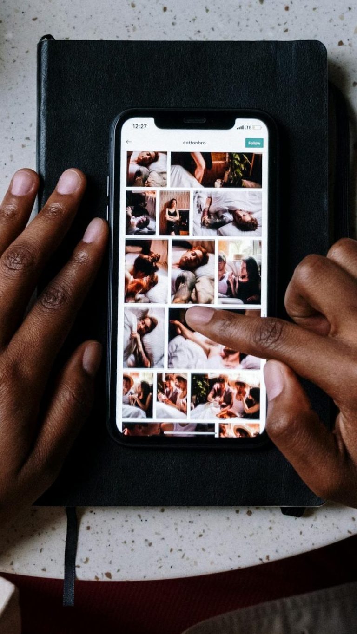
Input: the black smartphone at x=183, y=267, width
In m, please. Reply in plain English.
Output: The breadth of the black smartphone at x=183, y=267 is about 0.074 m.
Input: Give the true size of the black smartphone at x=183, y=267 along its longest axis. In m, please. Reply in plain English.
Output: Along its longest axis, the black smartphone at x=183, y=267 measures 0.150 m.
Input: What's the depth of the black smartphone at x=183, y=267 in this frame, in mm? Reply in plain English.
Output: The black smartphone at x=183, y=267 appears at a camera distance of 324 mm.
